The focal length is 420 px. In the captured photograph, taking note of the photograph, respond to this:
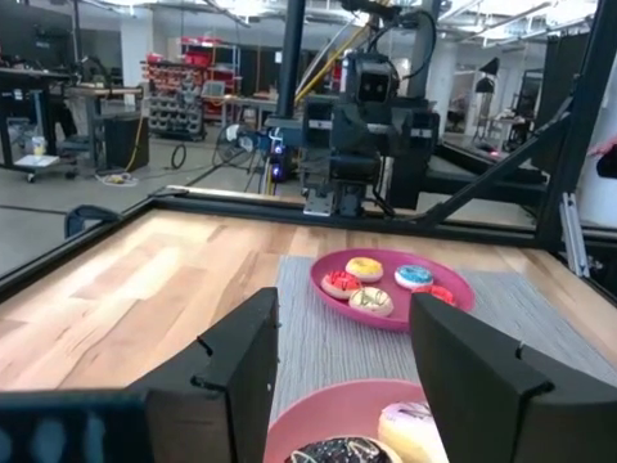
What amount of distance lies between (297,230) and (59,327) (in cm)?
37.5

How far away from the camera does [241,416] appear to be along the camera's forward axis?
2.65 inches

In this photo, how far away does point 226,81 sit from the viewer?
13.933 feet

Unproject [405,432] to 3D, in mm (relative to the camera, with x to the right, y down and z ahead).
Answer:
(53, 110, 224)

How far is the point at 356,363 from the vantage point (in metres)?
0.382

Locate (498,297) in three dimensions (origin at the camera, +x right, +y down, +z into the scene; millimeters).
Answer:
(243, 85, 528)

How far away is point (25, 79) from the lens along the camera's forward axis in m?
3.156

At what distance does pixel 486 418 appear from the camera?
0.071 meters

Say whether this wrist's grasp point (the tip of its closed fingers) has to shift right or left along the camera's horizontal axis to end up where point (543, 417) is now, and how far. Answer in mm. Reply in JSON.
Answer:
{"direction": "right", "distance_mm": 22}

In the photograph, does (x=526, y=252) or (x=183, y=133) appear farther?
(x=183, y=133)

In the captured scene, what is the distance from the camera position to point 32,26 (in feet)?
10.881

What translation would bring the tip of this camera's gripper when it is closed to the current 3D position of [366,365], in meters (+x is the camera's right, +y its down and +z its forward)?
(0.042, 0.103, 0.270)

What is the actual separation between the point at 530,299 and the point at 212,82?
4159 millimetres

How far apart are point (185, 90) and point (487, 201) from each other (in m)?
4.037

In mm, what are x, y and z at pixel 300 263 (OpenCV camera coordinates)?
(-12, 43, 570)

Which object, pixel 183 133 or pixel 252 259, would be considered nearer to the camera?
pixel 252 259

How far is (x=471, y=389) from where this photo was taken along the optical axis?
7.6 centimetres

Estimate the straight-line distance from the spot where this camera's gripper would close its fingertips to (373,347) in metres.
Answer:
0.315

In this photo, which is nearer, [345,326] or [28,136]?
[345,326]

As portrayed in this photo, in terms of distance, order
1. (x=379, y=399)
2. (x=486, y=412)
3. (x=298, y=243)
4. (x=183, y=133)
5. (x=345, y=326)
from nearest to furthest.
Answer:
(x=486, y=412) → (x=379, y=399) → (x=345, y=326) → (x=298, y=243) → (x=183, y=133)

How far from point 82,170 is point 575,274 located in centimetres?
367.9

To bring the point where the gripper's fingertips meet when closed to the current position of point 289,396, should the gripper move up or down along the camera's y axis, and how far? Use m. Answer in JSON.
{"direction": "down", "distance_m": 0.112}

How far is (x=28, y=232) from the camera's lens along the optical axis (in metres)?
2.314

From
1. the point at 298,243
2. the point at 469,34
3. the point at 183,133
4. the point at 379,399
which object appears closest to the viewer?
the point at 379,399

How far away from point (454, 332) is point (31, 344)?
403mm

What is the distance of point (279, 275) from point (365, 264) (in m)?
0.111

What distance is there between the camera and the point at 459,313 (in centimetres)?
9.1
